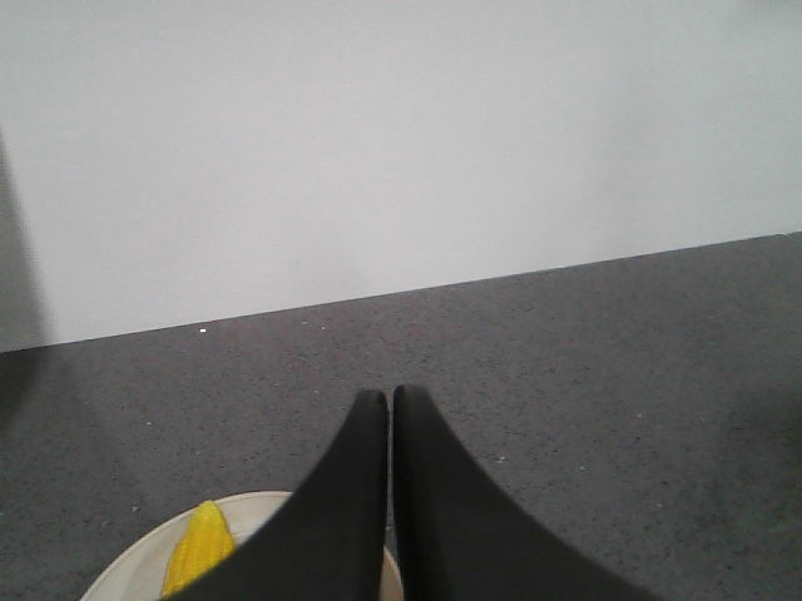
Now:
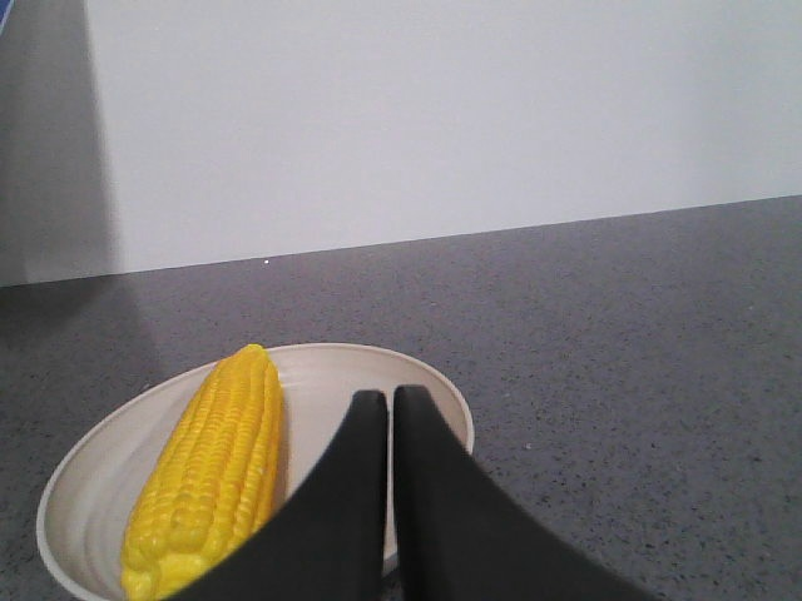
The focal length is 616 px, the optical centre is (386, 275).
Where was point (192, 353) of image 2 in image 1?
[141, 473]
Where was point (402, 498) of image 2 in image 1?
on the gripper
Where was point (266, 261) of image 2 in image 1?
[202, 328]
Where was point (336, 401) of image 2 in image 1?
hidden
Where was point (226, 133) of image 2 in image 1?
[153, 211]
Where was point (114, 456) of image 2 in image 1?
out of view
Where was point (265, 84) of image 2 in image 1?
[191, 165]
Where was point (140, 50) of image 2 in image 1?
[56, 135]
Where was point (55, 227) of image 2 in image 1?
out of view
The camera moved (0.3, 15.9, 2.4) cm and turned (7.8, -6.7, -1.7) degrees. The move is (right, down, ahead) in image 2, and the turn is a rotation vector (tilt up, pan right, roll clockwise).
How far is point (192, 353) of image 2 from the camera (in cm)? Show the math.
In image 1: (141, 473)
Lens distortion: small
Without the rotation = (141, 473) rotated by (-7.8, 6.7, 1.7) degrees = (204, 554)
Parallax in y = 554 − 353 = 201 px
Pixels from centre = 554 − 275 = 279 px
Depth = (focal length × move down − pixels from centre × move ahead) ÷ parallax = (616 × 15.9 − 279 × 2.4) ÷ 201 = (9794.4 − 669.6) ÷ 201 = 9124.8 ÷ 201 = 45.4 cm
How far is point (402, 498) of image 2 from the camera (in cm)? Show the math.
In image 1: it moves with the camera, so can't triangulate
Depth ≈ 9.3 cm
